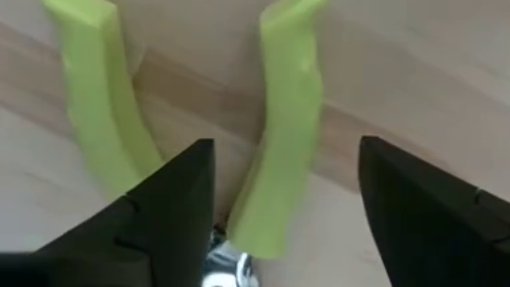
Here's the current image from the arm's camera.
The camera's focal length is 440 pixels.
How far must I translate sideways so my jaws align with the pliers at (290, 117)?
left: 0.2 cm
